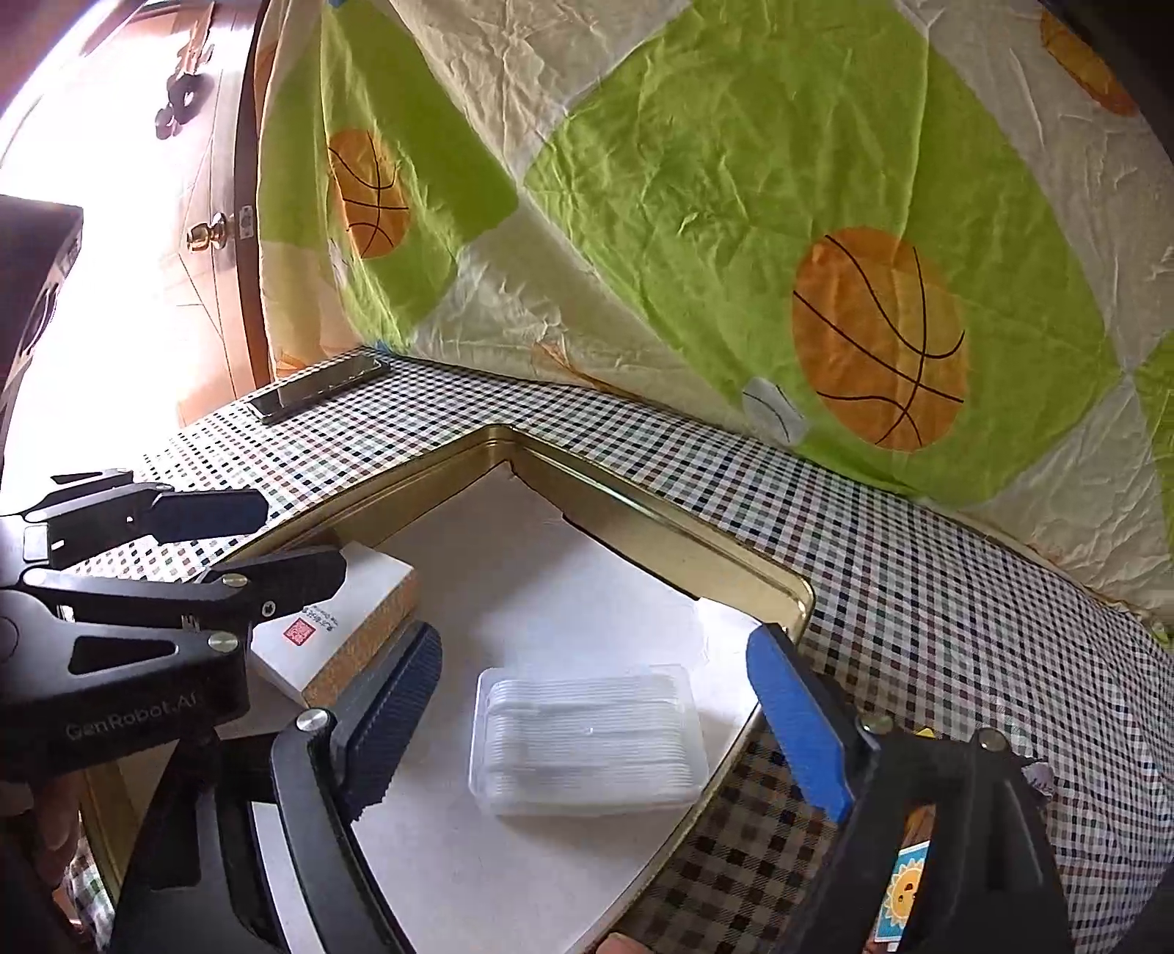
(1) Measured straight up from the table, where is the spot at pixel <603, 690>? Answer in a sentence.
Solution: Relative to the table, the height of the spot at pixel <603, 690> is 19 mm.
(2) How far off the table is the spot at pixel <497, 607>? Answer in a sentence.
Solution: The spot at pixel <497, 607> is 0 mm above the table.
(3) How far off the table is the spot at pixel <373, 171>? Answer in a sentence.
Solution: The spot at pixel <373, 171> is 213 mm above the table.
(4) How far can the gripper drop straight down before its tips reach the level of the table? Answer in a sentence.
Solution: To bring its tips level with the table, the hand must descend 61 mm.
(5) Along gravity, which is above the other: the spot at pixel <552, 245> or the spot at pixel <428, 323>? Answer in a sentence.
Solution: The one that's higher is the spot at pixel <552, 245>.
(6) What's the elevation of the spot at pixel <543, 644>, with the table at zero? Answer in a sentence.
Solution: Relative to the table, the height of the spot at pixel <543, 644> is 0 mm.
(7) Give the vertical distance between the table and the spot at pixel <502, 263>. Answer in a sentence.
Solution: Measured up from the table, the spot at pixel <502, 263> is at 110 mm.
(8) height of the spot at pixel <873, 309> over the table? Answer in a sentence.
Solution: Measured up from the table, the spot at pixel <873, 309> is at 149 mm.
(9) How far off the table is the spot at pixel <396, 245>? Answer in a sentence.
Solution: Measured up from the table, the spot at pixel <396, 245> is at 126 mm.
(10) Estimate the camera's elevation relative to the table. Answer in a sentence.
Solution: The camera is 168 mm above the table.
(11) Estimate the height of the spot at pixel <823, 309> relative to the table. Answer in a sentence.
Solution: Measured up from the table, the spot at pixel <823, 309> is at 135 mm.
